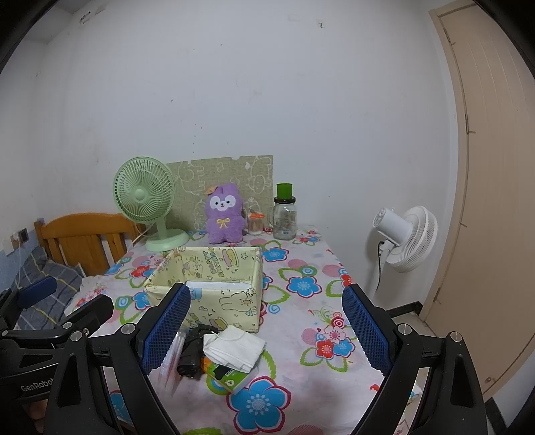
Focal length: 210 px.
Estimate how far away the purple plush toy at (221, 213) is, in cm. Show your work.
Real size: about 12.3 cm
Endpoints: (206, 215), (241, 212)
Size in pixels = sqrt((241 - 206)^2 + (215 - 212)^2) = 35 px
Distance from the camera = focal length * real size / size in pixels = 210 * 12.3 / 35 = 73.8 cm
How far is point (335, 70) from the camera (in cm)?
61.2
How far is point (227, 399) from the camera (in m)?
0.205
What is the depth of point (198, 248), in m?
0.435
